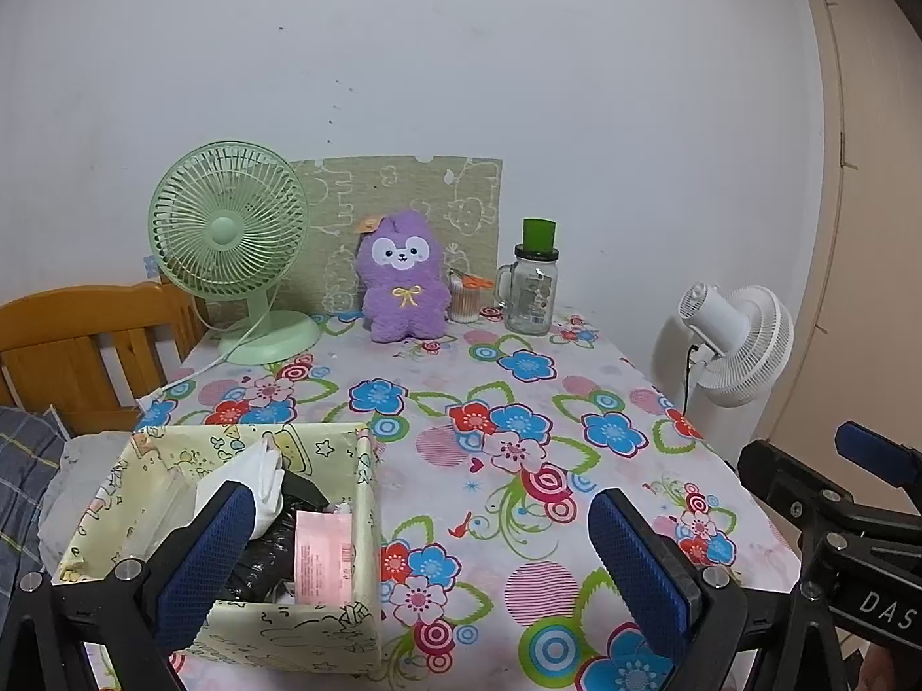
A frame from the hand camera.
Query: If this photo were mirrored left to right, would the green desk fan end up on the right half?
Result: yes
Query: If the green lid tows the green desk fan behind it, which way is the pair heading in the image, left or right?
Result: right
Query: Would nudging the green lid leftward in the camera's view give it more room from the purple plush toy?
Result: no
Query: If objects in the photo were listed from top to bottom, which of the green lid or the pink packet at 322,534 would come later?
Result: the pink packet
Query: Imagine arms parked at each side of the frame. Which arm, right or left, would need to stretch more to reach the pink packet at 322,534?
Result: right
